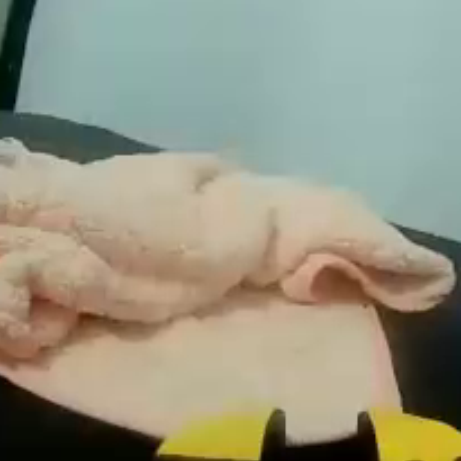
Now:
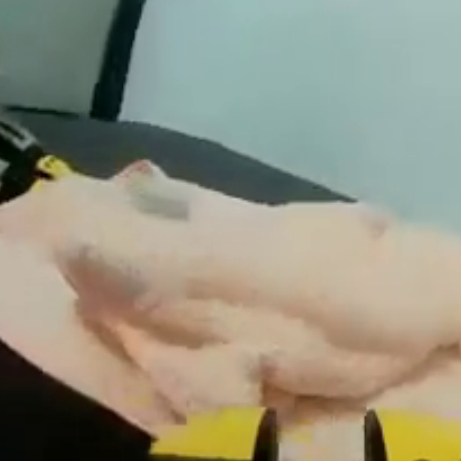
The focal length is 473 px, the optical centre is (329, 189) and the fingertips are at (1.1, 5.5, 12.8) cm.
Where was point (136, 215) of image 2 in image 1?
out of view
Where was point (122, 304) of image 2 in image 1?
out of view
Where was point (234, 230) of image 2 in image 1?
[48, 174]
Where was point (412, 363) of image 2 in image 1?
[213, 294]
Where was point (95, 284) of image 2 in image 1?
out of view
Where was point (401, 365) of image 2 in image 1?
[198, 295]
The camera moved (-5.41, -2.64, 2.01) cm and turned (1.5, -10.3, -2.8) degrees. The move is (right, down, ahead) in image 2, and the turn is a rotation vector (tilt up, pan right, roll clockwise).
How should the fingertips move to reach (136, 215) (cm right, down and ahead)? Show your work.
Match in image 1: out of view, so can't triangulate
Depth ≈ 18.8 cm
Right of the camera ≈ -8.2 cm
Down from the camera ≈ 1.1 cm
Offset = (right, down, depth) − fingertips = (-8.2, 1.1, 18.8) − (1.1, 5.5, 12.8) = (-9.3, -4.4, 6.0) cm
Is that point where the fingertips would close? no
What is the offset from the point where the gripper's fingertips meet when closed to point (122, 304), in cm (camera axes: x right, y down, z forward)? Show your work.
Match in image 1: out of view, so can't triangulate
Depth ≈ 15.1 cm
Right of the camera ≈ -7.2 cm
Down from the camera ≈ 4.0 cm
Offset = (right, down, depth) − fingertips = (-7.2, 4.0, 15.1) − (1.1, 5.5, 12.8) = (-8.3, -1.5, 2.3) cm
Is that point where the fingertips would close? no
